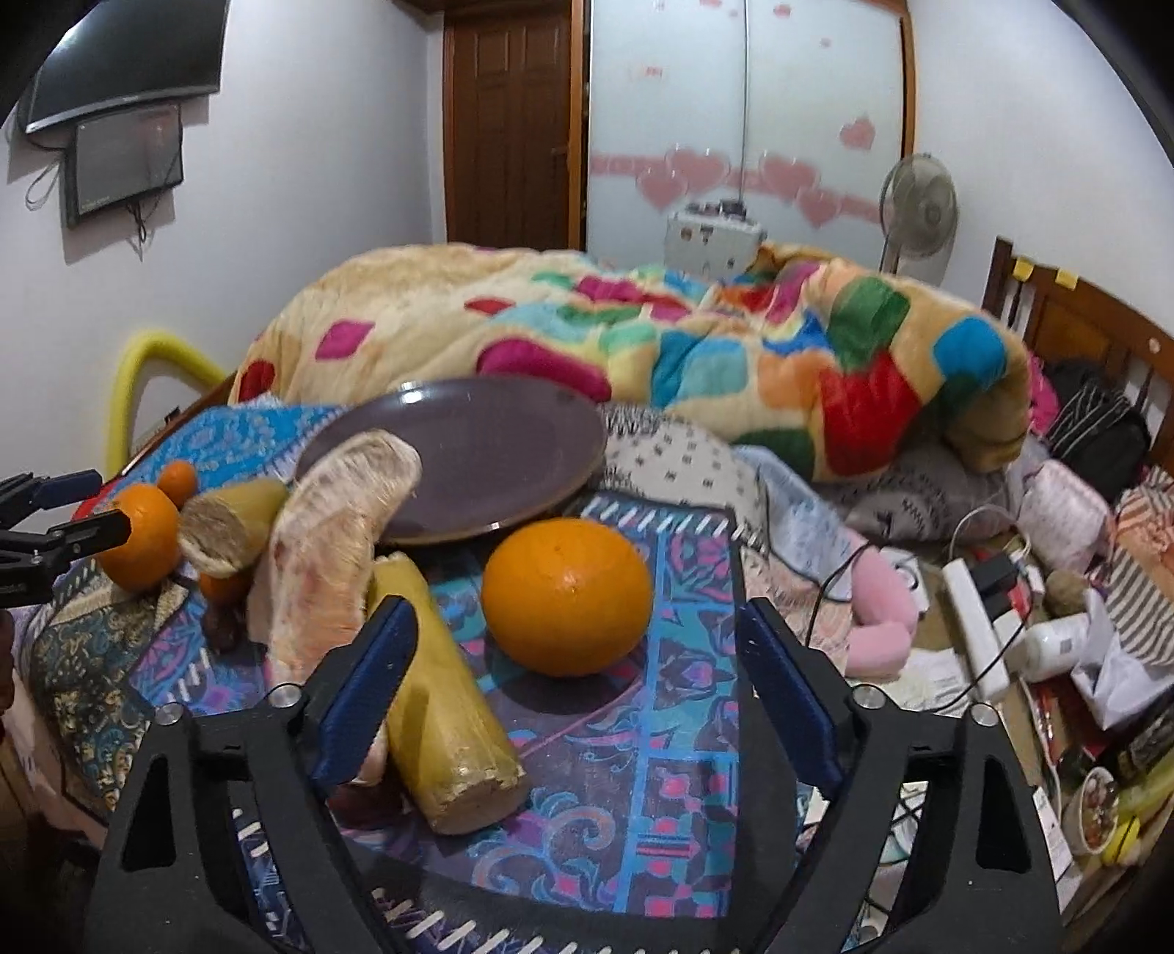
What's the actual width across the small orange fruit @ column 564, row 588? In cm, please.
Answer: 6.2cm
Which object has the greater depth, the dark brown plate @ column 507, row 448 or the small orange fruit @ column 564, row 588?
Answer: The dark brown plate
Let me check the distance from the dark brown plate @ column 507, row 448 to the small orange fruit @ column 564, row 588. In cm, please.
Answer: 15.6cm
